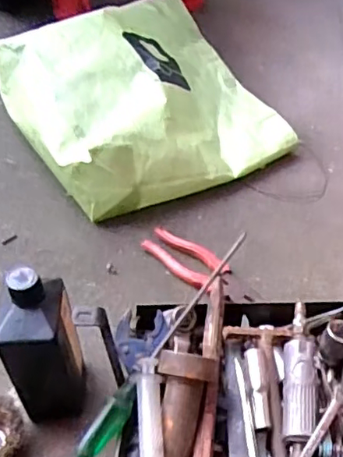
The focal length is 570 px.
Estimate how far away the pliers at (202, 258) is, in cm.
73.6
